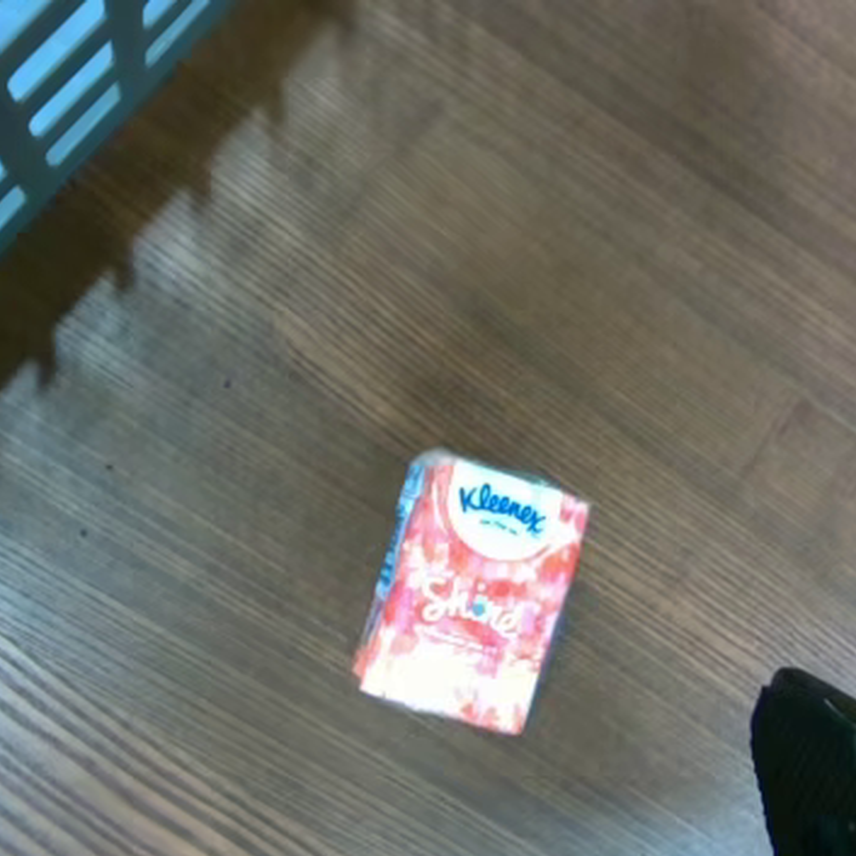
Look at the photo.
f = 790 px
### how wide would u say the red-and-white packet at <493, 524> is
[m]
Somewhere near 0.055 metres.

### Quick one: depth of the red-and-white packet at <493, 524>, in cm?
About 23.6 centimetres from the camera.

